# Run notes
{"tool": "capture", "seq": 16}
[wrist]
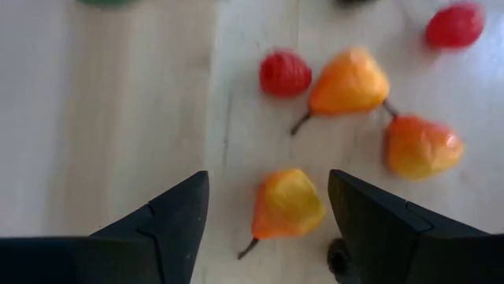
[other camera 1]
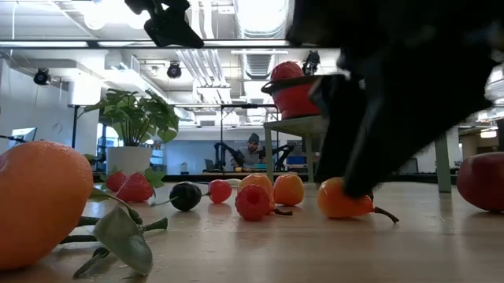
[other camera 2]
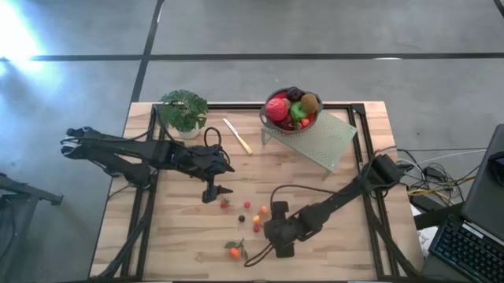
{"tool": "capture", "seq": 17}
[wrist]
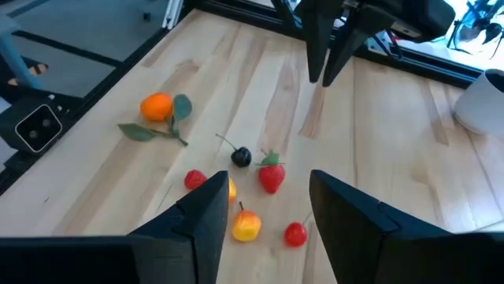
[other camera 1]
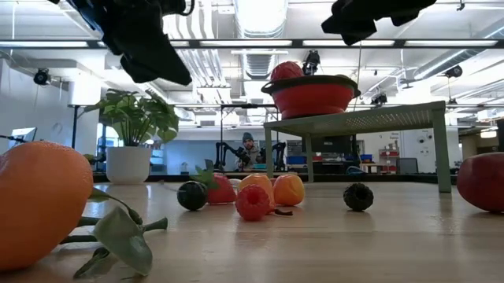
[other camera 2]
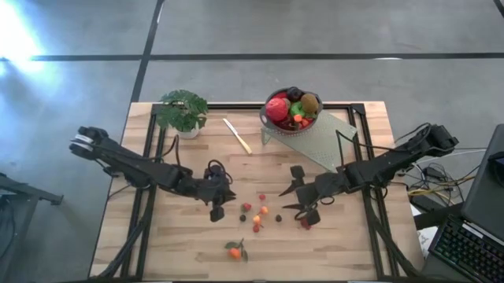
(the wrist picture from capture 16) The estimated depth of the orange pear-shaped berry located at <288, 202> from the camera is 4.1 in.
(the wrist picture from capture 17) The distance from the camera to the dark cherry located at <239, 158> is 12.6 in.
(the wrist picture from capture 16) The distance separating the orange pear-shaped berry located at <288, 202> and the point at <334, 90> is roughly 2.2 in.
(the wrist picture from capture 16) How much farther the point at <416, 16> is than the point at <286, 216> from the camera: 1.8 in.
